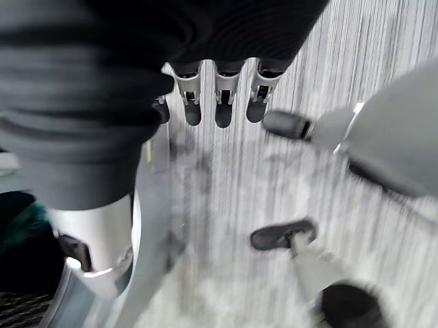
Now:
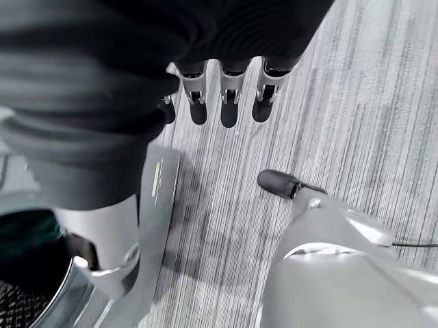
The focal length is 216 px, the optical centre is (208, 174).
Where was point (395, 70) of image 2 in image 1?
out of view
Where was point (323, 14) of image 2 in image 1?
on the gripper
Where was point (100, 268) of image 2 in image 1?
on the gripper
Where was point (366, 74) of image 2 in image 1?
out of view
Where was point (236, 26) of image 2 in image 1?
on the gripper
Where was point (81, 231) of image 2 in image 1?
on the gripper
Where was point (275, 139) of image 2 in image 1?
hidden
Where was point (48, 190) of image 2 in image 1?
on the gripper
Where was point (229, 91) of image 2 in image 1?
on the gripper
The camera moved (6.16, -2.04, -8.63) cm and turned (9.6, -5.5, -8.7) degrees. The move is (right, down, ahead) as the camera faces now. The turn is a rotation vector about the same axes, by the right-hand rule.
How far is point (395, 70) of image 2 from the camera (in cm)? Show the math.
In image 1: out of view, so can't triangulate
Depth ≈ 55.7 cm
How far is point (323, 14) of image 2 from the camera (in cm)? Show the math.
In image 1: it moves with the camera, so can't triangulate
Depth ≈ 7.1 cm
